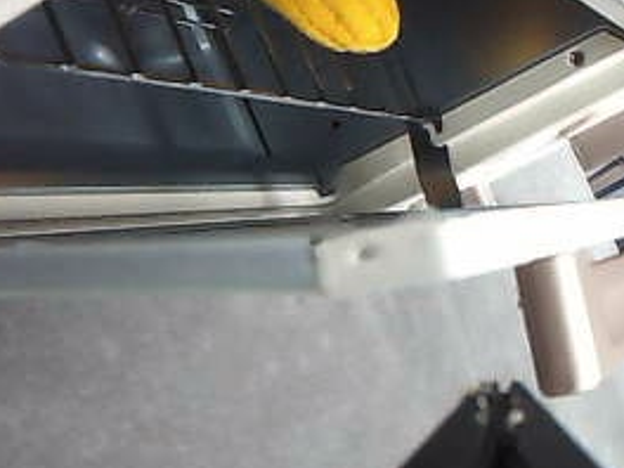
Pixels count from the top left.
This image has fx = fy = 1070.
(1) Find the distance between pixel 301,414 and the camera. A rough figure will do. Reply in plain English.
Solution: That's 0.44 meters.
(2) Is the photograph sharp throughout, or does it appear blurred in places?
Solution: The photograph appears soft and blurred in places, particularly in the foreground.
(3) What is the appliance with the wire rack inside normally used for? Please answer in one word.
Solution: Cooking
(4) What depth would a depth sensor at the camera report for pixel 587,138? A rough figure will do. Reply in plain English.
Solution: 0.43 meters or so.
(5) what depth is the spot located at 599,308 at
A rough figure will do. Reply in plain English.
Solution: 0.22 meters from the camera.
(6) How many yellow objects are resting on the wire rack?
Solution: Only one
